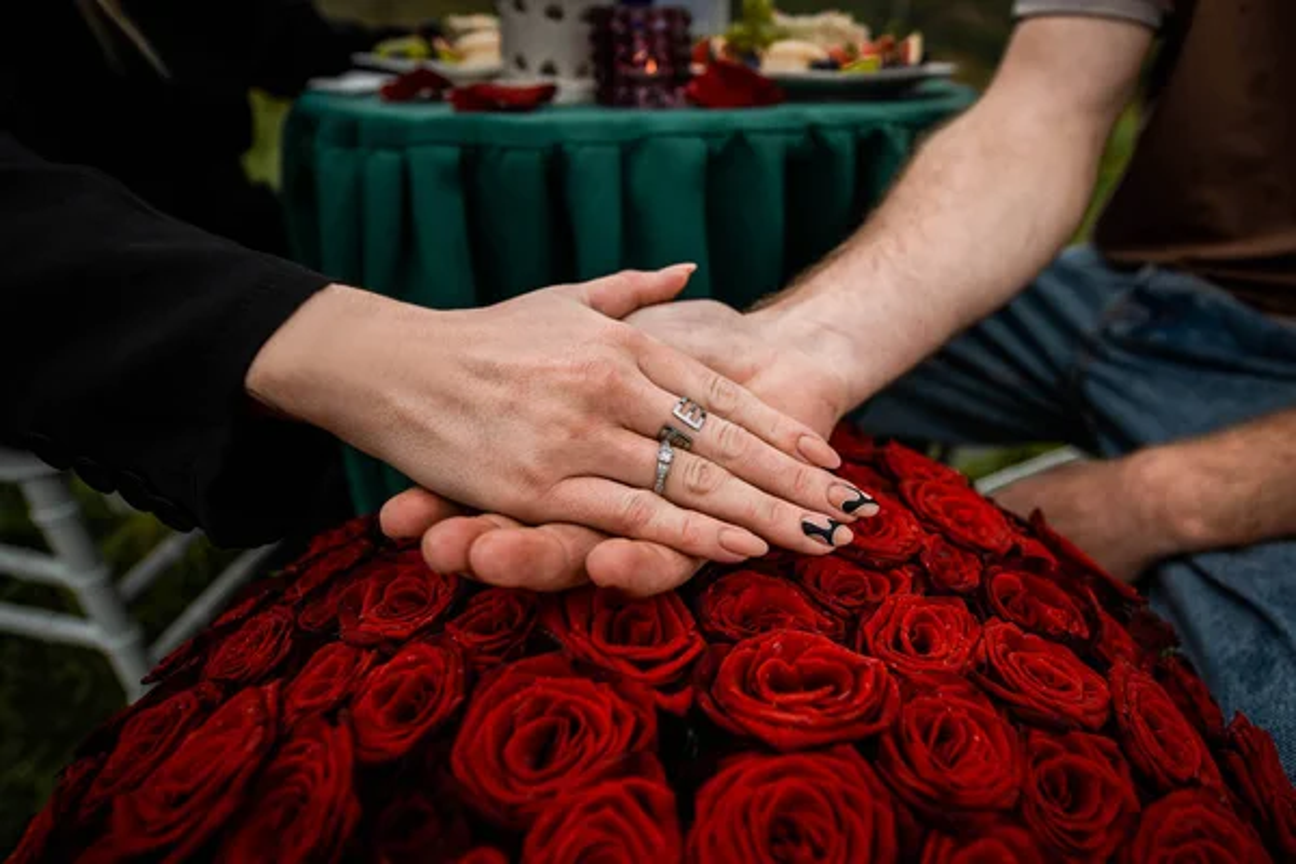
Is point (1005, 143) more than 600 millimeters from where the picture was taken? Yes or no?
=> yes
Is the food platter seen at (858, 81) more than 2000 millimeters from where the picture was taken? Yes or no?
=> no
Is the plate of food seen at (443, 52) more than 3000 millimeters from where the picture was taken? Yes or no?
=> no
